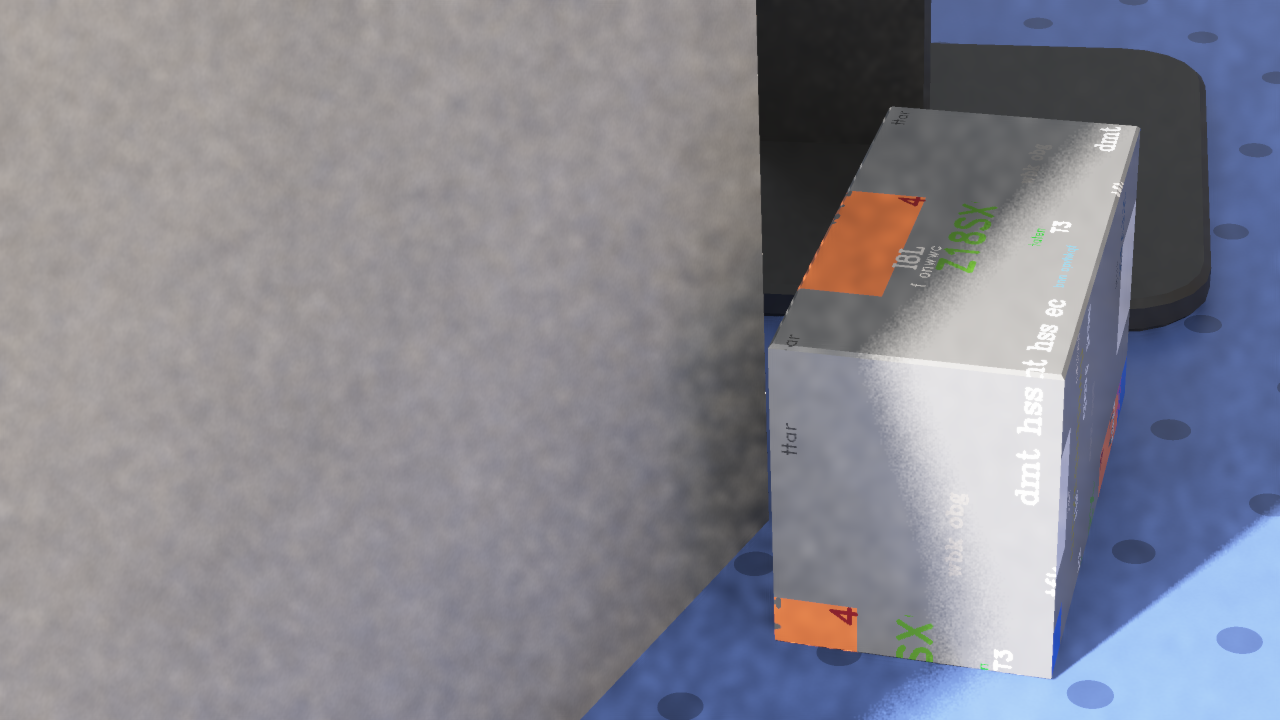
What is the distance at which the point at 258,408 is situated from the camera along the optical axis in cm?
40.3

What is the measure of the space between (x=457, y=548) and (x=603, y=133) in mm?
84

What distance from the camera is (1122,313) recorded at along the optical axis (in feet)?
1.964

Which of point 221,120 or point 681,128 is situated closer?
point 221,120

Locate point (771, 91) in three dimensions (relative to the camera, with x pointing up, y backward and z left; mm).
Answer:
(79, -738, -39)

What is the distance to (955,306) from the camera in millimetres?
519

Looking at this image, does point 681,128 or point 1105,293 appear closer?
point 681,128

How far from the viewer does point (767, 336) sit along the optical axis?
2.180ft

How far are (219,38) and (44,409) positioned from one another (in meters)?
0.062

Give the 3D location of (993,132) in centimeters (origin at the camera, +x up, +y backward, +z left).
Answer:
(5.4, -59.1, -8.4)

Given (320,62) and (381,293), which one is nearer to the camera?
(320,62)

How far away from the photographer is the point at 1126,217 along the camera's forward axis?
0.582 meters

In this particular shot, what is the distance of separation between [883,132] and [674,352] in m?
0.100

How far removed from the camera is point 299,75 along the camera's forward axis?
393 mm

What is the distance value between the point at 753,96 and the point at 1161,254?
0.606ft

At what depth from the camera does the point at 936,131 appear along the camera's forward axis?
0.593 m

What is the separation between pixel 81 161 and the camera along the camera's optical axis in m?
0.353
